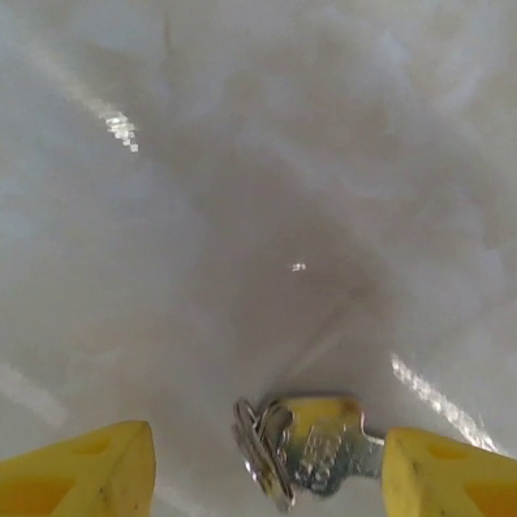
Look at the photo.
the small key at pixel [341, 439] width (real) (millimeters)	27
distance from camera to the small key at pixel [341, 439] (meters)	0.11
